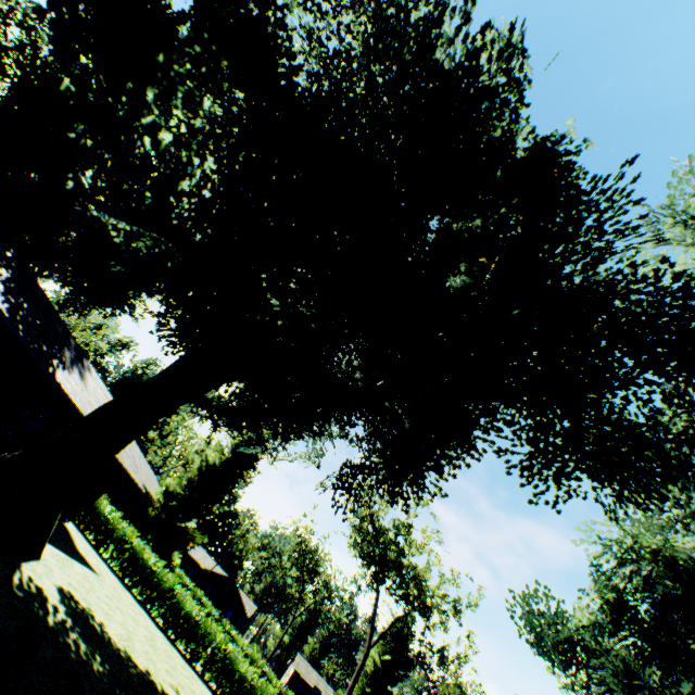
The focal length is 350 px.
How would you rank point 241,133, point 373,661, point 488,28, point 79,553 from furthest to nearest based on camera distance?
point 373,661
point 79,553
point 488,28
point 241,133

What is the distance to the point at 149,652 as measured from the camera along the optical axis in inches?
540

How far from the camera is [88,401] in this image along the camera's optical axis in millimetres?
17250

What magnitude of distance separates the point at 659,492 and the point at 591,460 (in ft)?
6.74

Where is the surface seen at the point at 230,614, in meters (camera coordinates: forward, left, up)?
(63.28, 21.26, -48.55)

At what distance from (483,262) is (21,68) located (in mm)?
31923

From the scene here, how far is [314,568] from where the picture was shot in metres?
59.8

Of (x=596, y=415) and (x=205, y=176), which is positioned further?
(x=596, y=415)

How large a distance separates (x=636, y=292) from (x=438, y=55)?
40.5 feet

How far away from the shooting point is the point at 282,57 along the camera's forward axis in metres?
11.9

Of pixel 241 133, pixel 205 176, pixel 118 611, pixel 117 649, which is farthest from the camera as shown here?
pixel 118 611

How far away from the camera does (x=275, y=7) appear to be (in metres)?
12.9

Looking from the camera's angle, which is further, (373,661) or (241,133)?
(373,661)

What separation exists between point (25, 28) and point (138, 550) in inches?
1385

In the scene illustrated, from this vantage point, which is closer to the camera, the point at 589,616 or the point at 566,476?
the point at 566,476

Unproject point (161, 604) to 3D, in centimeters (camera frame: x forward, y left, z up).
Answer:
(2033, 1089, -1502)

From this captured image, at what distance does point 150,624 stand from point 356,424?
14524 mm

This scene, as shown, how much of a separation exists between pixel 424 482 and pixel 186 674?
46.2 ft

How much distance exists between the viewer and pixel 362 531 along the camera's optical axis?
37281mm

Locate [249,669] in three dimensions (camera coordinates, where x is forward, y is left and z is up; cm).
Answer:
(1947, 551, -1804)

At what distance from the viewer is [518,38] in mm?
12930

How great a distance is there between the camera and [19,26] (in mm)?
23062

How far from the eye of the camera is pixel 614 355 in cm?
1364
